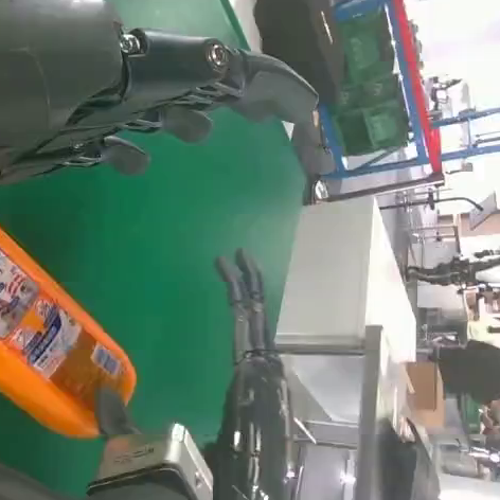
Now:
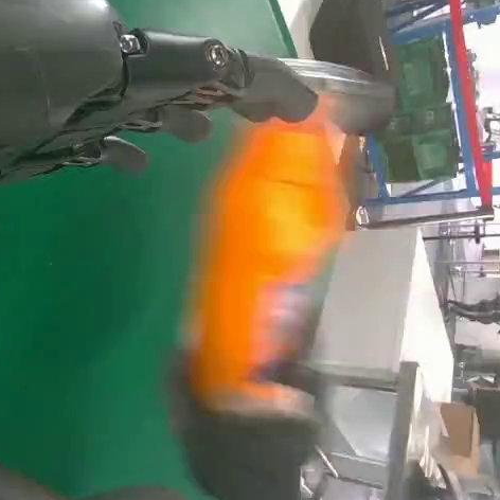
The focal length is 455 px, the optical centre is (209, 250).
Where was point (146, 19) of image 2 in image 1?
hidden
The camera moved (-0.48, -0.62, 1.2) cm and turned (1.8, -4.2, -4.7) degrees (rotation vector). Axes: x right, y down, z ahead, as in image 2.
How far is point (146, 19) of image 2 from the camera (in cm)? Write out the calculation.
In image 1: hidden, so can't triangulate
Depth by eye ≈ 43.5 cm
